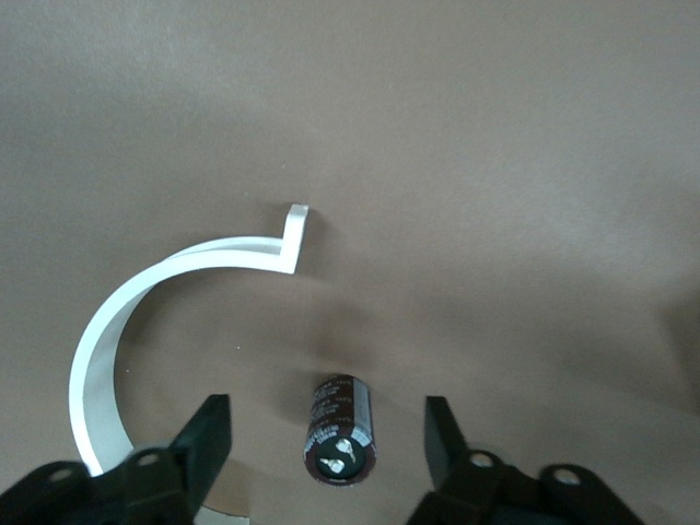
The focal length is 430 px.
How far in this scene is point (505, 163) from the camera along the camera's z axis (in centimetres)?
18.8

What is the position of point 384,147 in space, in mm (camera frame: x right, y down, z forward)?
(14, -53, 187)

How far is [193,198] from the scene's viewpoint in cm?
19.1

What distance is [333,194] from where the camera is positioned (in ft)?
0.627

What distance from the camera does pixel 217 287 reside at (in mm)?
200

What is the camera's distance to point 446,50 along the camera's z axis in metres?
0.178

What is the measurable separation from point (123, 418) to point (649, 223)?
10.72 inches

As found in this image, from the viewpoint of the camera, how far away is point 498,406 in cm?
21.3

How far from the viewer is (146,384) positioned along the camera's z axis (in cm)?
21.0

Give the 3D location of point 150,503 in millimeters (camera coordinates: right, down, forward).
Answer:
(-42, 49, 87)

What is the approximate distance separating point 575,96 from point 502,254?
2.93 inches

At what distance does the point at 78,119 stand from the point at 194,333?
108 millimetres

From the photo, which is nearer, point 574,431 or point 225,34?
point 225,34

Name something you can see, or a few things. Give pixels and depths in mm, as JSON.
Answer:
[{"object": "white curved bracket", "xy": [100, 341], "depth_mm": 185}, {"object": "capacitor", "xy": [339, 430], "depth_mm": 167}]

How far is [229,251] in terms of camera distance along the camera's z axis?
17.3 centimetres

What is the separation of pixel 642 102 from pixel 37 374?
1.018 ft

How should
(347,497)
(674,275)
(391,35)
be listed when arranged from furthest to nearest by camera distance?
(347,497)
(674,275)
(391,35)

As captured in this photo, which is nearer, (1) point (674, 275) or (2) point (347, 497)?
(1) point (674, 275)
